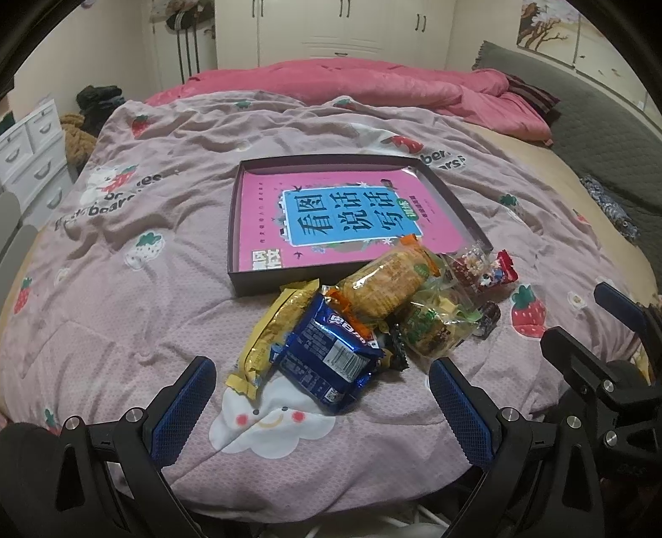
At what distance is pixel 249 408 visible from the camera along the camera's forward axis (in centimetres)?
17.1

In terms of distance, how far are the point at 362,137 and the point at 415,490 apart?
0.547 meters

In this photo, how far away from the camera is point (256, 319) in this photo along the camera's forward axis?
22.4 centimetres

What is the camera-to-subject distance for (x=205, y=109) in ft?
1.631

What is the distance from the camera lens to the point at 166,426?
0.058 metres

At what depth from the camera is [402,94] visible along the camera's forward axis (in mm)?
720

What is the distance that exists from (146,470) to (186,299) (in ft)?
0.682

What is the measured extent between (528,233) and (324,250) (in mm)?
348

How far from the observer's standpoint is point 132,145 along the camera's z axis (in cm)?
43.5

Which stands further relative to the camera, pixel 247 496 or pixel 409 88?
pixel 409 88

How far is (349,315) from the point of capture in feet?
0.661

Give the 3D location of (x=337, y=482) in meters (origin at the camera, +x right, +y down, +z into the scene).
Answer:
(0.006, 0.162, 0.148)

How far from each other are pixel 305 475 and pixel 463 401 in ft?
0.482

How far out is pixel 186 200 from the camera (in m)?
0.320

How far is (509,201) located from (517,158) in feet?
0.866

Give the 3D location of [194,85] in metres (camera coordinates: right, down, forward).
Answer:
(-0.494, -0.691, 0.682)

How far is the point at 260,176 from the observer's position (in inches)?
14.51

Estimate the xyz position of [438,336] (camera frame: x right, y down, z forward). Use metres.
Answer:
(0.088, 0.054, 0.195)

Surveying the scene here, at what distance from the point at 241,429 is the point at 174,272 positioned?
0.174 meters

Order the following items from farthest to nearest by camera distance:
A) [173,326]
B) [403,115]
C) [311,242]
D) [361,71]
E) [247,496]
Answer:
[361,71] > [403,115] > [311,242] > [173,326] > [247,496]

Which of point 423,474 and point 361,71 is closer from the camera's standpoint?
point 423,474

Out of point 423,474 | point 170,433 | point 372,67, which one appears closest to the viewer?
point 170,433
